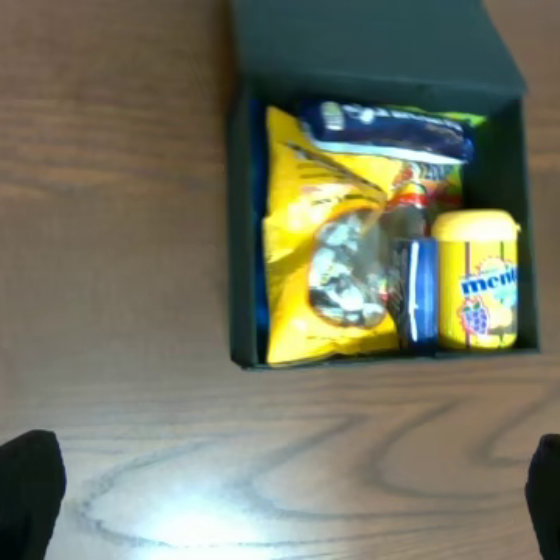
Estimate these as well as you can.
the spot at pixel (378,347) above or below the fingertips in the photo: above
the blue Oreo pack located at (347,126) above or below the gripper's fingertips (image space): above
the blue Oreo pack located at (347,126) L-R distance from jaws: right 4 centimetres
